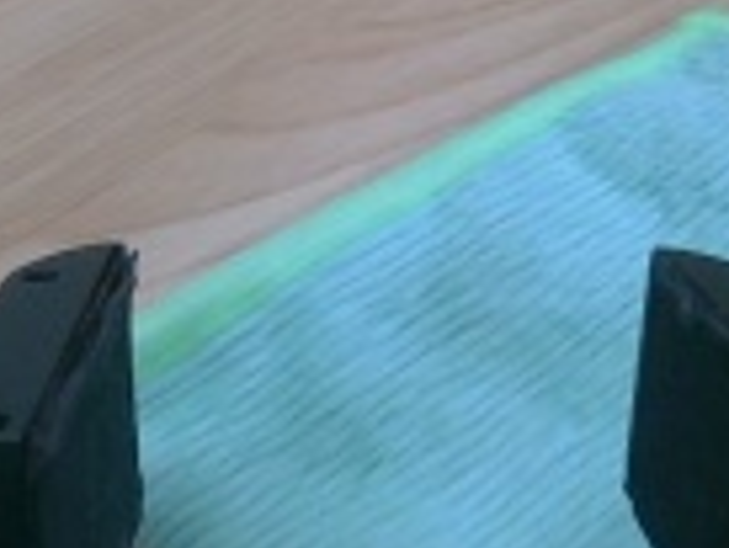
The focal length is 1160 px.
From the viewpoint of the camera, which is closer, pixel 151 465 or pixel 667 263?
pixel 667 263

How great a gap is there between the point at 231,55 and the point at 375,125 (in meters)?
0.024

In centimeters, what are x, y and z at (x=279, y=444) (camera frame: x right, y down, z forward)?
(-1.0, 1.9, 12.8)

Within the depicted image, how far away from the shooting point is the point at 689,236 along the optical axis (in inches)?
6.46

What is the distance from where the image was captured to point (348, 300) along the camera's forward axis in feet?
0.470

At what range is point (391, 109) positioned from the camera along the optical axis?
174mm

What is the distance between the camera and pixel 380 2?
18.4cm

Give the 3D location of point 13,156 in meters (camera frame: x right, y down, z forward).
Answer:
(-0.048, -0.016, 0.158)

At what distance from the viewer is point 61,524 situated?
7.9 cm

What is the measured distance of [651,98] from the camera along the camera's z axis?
175 millimetres

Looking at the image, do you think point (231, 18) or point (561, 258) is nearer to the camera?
point (561, 258)

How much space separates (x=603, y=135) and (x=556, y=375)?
4.4 centimetres

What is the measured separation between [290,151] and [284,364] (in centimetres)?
4.2

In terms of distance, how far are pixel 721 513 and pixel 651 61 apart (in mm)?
105

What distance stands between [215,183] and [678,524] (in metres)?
0.086

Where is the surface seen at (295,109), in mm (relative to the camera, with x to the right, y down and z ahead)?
(-10, -24, 171)

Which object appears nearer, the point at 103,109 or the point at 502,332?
the point at 502,332

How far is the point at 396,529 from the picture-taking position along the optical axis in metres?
0.123

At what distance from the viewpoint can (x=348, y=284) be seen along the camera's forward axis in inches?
5.73

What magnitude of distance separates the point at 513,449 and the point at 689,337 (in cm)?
4.0

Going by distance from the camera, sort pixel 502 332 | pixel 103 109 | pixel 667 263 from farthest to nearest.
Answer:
pixel 103 109, pixel 502 332, pixel 667 263

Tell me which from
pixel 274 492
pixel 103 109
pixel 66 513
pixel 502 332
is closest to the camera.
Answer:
pixel 66 513

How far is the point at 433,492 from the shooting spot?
12.7cm
